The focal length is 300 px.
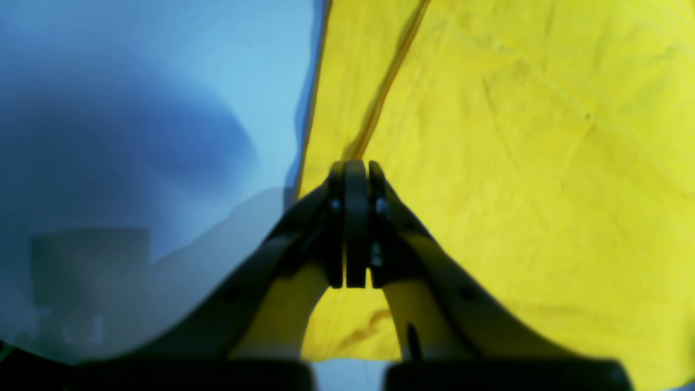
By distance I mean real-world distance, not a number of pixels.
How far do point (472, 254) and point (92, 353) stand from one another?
0.217 m

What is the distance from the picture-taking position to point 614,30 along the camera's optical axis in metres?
0.204

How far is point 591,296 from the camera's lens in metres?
0.212

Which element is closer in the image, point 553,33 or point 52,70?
point 52,70

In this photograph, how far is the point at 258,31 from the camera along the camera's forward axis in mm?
153

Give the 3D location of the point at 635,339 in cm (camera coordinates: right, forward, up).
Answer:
(21.9, 22.4, -10.9)

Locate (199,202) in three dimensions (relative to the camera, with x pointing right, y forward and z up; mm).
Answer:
(-79, 152, -2)

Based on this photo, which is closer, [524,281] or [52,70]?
[52,70]

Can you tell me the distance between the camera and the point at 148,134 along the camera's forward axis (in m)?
0.146

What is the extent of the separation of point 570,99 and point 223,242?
0.775ft

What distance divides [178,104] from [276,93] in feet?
0.159

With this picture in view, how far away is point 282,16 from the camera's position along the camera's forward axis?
15.5 cm

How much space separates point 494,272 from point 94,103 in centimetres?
24.5

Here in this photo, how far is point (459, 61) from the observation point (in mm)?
178

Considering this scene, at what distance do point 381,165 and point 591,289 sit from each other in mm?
182

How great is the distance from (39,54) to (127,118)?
4.8 centimetres

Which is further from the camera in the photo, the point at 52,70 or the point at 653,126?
the point at 653,126

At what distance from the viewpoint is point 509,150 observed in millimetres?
189

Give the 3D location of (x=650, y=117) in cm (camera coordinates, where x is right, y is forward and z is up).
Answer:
(21.8, 21.3, 6.0)

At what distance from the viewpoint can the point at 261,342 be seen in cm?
6.2

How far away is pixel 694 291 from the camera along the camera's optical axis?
0.235m
